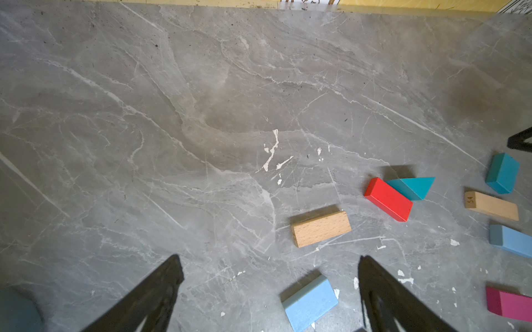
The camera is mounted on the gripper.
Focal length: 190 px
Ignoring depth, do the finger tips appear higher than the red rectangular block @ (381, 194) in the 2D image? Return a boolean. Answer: false
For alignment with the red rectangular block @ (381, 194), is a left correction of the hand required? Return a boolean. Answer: false
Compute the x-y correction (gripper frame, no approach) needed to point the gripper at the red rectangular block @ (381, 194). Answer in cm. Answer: right 15.7, down 6.4
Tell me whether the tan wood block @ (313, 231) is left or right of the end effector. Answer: right
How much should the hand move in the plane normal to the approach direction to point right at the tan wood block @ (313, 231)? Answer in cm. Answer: right 5.8, down 8.8
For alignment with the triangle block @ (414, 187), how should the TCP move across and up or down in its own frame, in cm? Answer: right 19.7, down 5.2
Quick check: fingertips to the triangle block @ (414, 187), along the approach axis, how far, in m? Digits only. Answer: 0.144
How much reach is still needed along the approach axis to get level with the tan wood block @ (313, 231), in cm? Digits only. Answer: 10.7
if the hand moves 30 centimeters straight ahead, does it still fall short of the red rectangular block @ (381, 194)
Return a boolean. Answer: false
